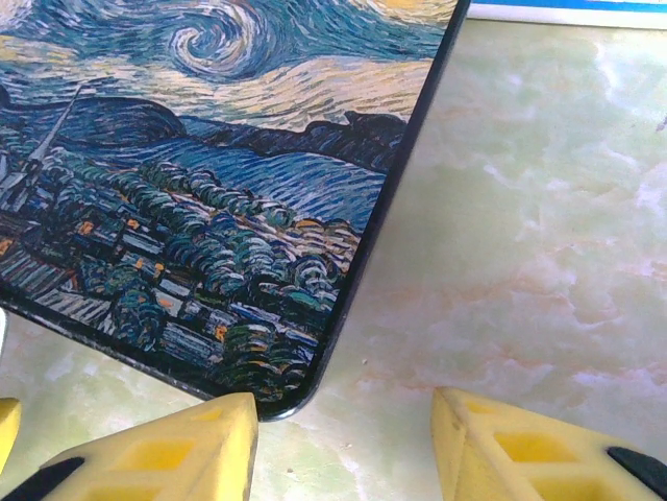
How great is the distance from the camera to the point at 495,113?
228 mm

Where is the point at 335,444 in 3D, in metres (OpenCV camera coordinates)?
(-0.001, 0.083, 0.173)

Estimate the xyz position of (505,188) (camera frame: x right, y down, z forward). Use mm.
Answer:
(89, -33, 212)

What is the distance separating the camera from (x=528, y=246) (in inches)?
7.92

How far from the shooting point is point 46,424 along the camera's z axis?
0.584ft

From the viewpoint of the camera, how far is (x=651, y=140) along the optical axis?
0.220 m

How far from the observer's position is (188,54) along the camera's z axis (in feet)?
0.443

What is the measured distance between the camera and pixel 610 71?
236 mm

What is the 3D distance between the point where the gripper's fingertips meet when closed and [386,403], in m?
0.093

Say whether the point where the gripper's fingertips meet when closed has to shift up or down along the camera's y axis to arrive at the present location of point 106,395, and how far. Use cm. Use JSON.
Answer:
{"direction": "down", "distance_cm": 2.8}

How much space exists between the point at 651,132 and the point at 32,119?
0.289m

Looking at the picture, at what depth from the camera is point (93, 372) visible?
0.185 m

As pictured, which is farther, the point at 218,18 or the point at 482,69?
the point at 482,69

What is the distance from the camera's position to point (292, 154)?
12.1cm

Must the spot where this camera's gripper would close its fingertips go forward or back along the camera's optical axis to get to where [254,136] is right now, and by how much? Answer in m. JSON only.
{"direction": "forward", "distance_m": 0.031}

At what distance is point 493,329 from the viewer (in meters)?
0.188

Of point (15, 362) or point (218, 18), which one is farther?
point (15, 362)

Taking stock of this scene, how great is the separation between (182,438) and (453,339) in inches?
5.57

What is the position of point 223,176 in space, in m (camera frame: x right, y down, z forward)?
(-0.033, -0.022, 0.120)

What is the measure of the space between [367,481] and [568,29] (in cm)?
27.7

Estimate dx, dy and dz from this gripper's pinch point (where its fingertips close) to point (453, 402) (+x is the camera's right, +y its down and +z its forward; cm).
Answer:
(2.2, -0.6, -1.1)

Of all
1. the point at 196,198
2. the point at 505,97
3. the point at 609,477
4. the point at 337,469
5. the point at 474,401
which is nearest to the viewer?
the point at 609,477

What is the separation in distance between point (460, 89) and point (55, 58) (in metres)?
0.196

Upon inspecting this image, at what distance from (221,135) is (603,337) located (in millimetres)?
186

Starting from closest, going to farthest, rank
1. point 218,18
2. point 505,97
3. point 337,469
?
point 218,18
point 337,469
point 505,97

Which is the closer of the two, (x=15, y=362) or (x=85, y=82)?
(x=85, y=82)

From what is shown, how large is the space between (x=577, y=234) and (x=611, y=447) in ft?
0.539
